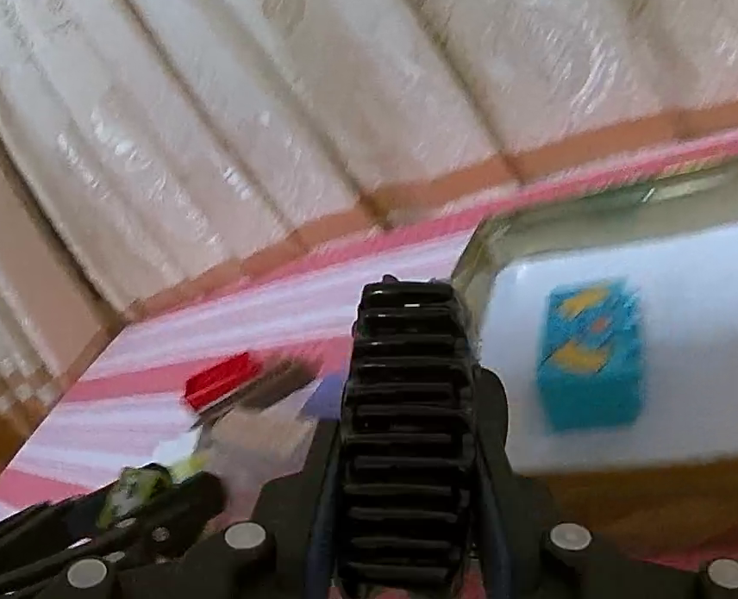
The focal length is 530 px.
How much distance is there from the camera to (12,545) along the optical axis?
0.540 feet

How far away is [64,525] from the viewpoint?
0.621 ft

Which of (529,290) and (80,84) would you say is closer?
(529,290)

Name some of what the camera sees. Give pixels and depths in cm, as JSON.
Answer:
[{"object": "black toothed wheel", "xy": [407, 445], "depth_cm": 9.6}]

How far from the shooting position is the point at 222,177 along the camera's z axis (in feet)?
1.840

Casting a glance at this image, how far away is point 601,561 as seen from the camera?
66mm

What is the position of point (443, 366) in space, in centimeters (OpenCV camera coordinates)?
(1.5, 1.3, 10.4)

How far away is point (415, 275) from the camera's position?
1.411 feet

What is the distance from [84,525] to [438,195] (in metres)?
0.422

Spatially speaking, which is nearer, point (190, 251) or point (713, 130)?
point (713, 130)

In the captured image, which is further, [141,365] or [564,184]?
[141,365]

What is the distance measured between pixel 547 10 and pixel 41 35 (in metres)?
0.575

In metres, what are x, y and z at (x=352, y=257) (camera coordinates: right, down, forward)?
(-0.017, -0.042, 0.532)

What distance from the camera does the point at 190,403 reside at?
0.390 metres

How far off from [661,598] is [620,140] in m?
0.438

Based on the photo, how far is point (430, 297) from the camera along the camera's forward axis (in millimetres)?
118

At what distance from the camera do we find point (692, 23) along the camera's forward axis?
1.088 feet
